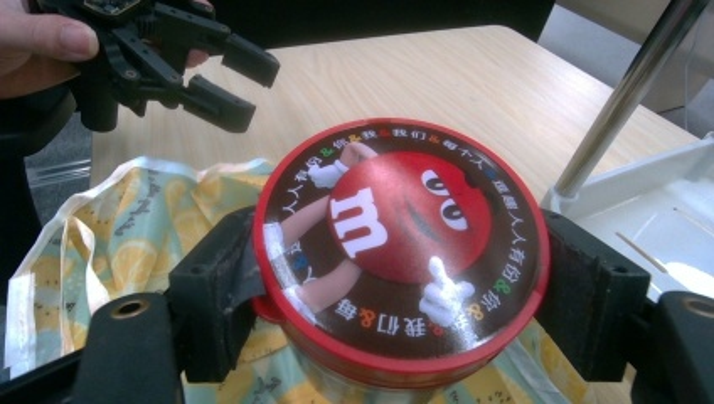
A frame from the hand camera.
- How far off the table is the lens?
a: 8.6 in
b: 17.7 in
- a
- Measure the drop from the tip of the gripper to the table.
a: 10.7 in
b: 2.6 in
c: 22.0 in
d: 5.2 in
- d
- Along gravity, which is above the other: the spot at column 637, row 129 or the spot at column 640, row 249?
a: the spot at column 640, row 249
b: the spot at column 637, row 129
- a
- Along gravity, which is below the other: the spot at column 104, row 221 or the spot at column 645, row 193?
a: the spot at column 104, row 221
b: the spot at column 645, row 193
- b
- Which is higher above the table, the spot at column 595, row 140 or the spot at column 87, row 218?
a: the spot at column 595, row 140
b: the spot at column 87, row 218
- a
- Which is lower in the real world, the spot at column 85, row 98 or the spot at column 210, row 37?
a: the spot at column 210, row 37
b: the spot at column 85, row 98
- b
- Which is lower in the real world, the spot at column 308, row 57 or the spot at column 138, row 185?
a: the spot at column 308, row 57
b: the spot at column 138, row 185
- a
